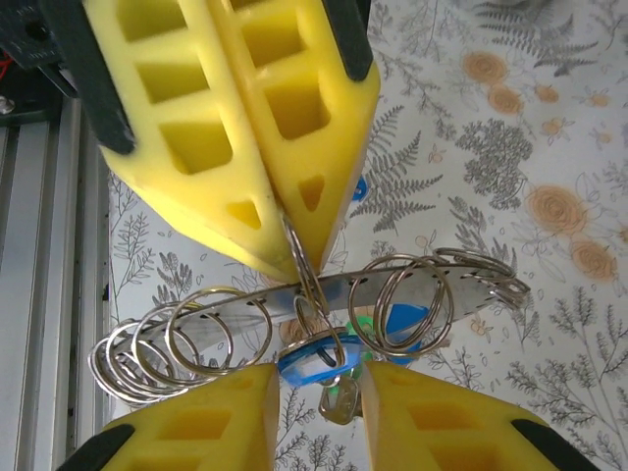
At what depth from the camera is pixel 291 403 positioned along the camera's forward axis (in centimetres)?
21.2

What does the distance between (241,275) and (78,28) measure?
191 mm

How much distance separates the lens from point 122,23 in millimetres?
64

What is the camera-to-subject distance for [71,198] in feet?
0.887

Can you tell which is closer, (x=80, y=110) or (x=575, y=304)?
(x=575, y=304)

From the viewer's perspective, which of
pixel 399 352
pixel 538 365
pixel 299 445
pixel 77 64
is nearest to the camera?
pixel 77 64

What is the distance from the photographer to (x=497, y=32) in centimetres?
35.9

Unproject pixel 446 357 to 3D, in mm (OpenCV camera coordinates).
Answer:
(77, 72, 225)

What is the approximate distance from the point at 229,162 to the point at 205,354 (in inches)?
7.22

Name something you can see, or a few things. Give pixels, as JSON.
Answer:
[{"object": "blue-tagged key", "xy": [312, 359]}, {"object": "keyring", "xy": [432, 285]}]

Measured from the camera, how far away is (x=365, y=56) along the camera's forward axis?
0.068 m

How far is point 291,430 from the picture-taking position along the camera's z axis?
0.675ft

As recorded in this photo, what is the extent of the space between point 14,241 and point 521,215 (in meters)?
0.347

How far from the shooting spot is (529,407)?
8.39 inches

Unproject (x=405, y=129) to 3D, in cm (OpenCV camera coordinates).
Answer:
(7.0, -8.4, 30.3)

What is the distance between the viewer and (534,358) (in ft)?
0.740

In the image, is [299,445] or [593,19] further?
[593,19]
